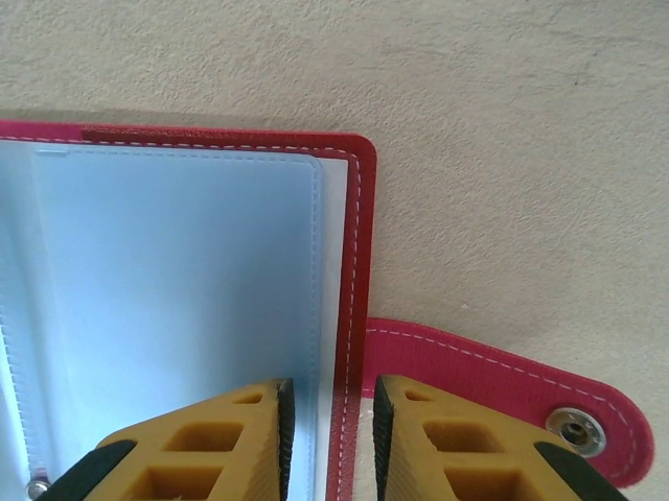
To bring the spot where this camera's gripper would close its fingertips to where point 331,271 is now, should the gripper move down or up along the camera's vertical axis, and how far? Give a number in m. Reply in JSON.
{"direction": "up", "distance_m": 0.029}

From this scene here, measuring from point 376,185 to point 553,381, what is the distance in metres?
0.06

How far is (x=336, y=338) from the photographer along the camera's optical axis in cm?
9.7

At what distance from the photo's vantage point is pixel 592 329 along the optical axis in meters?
0.10

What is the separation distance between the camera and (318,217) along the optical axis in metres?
0.09

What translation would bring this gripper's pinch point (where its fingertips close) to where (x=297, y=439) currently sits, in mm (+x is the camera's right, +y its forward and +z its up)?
(-10, 11, -15)

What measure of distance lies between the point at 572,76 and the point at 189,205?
3.35 inches

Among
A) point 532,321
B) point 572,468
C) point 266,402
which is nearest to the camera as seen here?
point 572,468

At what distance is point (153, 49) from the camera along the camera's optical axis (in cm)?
8.0

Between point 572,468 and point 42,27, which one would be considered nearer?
point 572,468

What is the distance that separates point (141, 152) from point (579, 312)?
108 millimetres

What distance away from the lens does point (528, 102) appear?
87 millimetres

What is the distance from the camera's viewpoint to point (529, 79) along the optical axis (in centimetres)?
8.6

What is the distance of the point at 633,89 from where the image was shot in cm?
8.8

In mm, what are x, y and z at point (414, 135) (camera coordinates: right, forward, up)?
(18, 88, 24)

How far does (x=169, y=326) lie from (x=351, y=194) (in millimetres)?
51

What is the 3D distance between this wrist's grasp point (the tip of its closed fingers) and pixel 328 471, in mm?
30

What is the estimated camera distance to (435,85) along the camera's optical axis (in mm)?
85

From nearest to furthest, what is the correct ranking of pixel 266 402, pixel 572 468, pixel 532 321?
1. pixel 572 468
2. pixel 266 402
3. pixel 532 321

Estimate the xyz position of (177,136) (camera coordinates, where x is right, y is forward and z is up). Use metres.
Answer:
(-0.032, 0.084, 0.023)

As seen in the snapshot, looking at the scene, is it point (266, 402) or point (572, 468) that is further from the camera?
point (266, 402)

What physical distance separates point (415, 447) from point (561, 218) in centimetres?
6.4

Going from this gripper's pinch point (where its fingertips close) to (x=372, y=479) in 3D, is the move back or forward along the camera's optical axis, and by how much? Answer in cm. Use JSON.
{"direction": "forward", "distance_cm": 1.9}

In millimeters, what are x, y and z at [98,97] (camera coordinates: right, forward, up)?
(-47, 82, 30)

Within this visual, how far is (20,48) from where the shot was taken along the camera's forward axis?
79 mm

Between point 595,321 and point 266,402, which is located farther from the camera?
point 595,321

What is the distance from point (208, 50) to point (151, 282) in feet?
0.17
